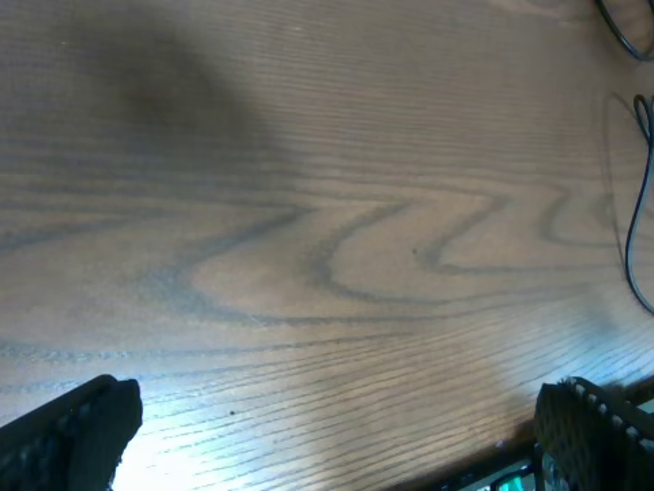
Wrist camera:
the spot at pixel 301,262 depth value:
29.2 centimetres
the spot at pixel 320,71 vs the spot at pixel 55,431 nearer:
the spot at pixel 55,431
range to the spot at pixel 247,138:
28.4 centimetres
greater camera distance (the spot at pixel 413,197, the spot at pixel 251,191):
the spot at pixel 413,197
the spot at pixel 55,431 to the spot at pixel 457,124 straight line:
35.7 centimetres
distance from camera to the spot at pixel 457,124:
36.6 centimetres
